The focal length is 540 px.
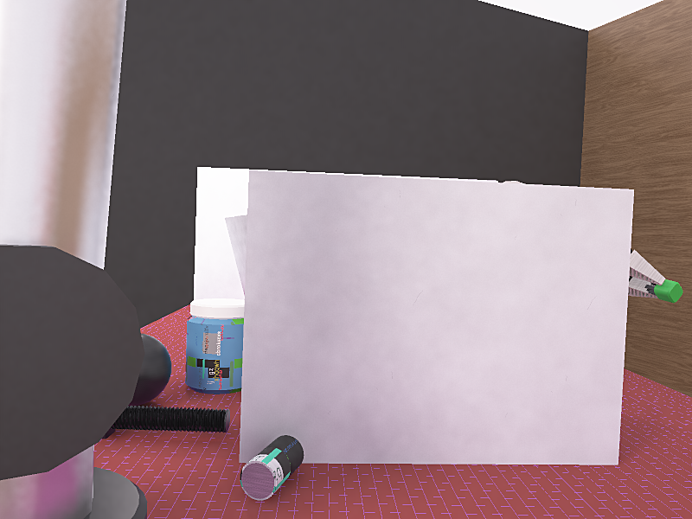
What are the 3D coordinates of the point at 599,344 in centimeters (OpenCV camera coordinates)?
(20.0, 6.7, 42.5)

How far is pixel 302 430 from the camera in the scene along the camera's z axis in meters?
0.408

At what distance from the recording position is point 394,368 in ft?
1.351

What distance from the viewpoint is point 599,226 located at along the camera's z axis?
1.381 ft

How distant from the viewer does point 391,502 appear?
35.2 centimetres

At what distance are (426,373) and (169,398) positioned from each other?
290 mm

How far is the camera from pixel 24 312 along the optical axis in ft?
0.686

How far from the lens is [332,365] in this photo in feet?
1.338

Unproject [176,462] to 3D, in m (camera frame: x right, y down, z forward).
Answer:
(-0.127, 0.152, 0.402)

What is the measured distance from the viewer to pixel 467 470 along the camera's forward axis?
407 mm

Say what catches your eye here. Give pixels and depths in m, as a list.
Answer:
- jar (214, 346): 0.570 m
- battery (272, 467): 0.346 m
- plug (666, 291): 0.782 m
- bolt (171, 419): 0.442 m

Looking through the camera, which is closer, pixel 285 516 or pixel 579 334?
pixel 285 516

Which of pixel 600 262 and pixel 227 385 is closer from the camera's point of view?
pixel 600 262

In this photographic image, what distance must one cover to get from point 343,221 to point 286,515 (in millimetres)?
204

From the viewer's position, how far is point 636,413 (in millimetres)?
571

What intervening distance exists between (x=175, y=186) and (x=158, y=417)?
2.478m

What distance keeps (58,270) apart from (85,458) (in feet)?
0.318

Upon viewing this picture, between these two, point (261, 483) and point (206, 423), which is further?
point (206, 423)
